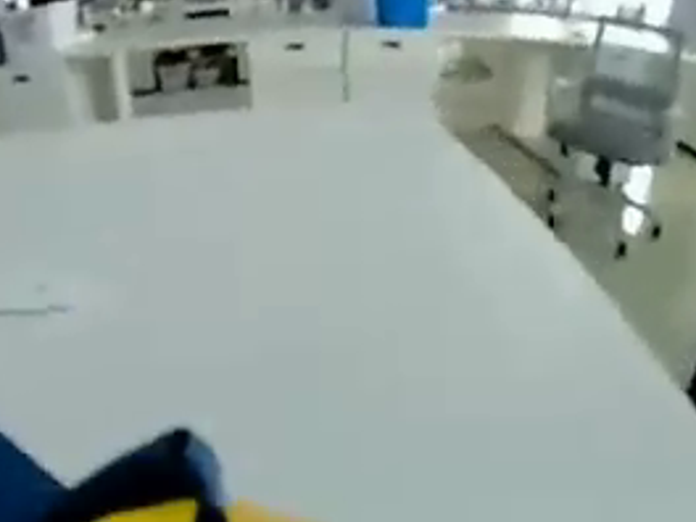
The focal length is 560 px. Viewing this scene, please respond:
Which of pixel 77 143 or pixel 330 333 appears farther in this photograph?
pixel 77 143

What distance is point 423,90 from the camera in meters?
2.340

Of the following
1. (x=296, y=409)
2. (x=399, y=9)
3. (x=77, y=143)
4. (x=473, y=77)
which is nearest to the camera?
(x=296, y=409)

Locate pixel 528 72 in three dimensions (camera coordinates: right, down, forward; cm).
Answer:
(126.7, -121.5, 345.8)

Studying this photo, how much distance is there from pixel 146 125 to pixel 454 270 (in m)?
0.645

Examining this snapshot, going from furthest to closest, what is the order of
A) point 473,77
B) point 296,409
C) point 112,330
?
point 473,77
point 112,330
point 296,409

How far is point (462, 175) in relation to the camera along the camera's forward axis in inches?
26.72

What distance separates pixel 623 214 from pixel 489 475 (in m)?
2.600

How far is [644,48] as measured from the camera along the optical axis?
214.6 centimetres

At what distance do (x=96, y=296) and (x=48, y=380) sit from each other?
0.359 ft

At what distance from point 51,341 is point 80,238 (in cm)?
17.9

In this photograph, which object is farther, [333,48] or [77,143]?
[333,48]

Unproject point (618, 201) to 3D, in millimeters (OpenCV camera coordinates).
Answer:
(1425, -283, 2639)

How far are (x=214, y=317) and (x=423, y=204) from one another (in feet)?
0.920

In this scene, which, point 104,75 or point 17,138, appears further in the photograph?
point 104,75

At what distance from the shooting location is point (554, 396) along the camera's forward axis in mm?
345

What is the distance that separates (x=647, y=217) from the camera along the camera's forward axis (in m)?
2.493

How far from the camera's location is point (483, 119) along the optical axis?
145.92 inches

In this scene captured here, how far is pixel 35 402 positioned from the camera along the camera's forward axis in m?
0.321

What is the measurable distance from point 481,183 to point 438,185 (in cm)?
5.6

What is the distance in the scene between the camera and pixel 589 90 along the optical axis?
7.457 ft

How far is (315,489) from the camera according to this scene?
0.284m

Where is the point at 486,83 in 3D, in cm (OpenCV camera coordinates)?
(99.4, -117.9, 360.5)
